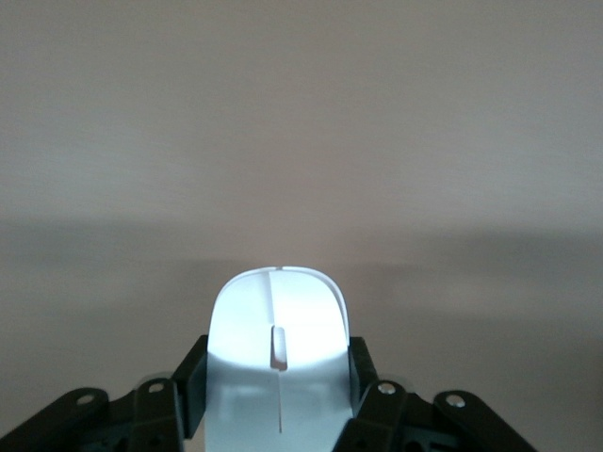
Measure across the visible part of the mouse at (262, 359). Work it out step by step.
Real size ≈ 5.1 cm
Endpoints: (207, 359), (348, 359)
Size in the image = 348 − 207 = 141 px
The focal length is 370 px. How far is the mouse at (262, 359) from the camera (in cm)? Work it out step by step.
Distance = focal length × real size ÷ size in the image = 370 × 5.1 ÷ 141 = 13.4 cm
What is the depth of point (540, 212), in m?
0.23
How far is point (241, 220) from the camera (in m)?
0.24
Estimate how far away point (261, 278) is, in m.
0.14
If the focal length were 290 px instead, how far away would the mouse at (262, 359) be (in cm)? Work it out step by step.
Distance = focal length × real size ÷ size in the image = 290 × 5.1 ÷ 141 = 10.5 cm
